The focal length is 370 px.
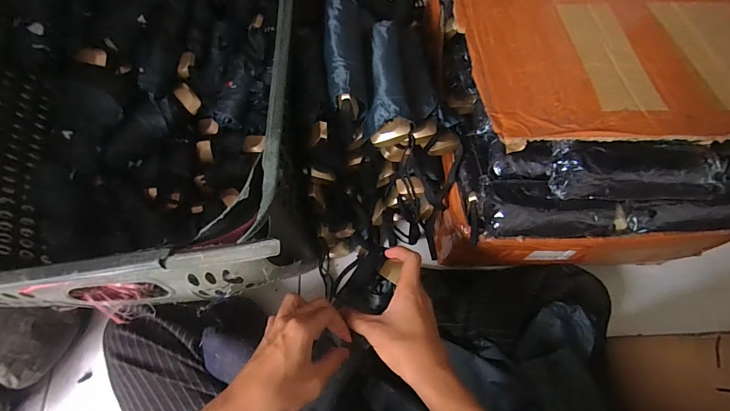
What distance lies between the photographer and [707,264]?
2.040 ft

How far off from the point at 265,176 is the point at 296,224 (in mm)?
163

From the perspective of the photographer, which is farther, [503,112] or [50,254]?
[50,254]

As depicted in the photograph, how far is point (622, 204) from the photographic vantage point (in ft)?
1.482

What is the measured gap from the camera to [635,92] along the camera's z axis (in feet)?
1.211

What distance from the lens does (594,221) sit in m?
0.448

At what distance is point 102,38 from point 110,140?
14.0 cm

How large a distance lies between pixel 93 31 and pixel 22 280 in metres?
0.383

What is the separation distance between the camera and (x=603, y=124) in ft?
1.127

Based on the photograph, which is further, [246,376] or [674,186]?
[674,186]

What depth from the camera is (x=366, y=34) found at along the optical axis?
47.1cm

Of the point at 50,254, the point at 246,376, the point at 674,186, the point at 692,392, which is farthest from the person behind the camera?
the point at 50,254

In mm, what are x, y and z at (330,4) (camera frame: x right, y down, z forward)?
(-43, -250, 456)

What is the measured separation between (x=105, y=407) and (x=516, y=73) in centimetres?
77.7

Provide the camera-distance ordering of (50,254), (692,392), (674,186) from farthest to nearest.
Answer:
(50,254)
(674,186)
(692,392)

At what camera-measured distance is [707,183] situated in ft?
1.386

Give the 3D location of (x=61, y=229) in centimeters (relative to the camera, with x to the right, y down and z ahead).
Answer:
(-41.4, 3.2, 49.5)

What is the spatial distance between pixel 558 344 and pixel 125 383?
0.566 metres

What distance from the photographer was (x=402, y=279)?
376 millimetres

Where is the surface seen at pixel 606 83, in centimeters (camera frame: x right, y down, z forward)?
(24.8, -12.5, 37.8)

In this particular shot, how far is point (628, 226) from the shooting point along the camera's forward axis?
45.6cm

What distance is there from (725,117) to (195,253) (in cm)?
50.2
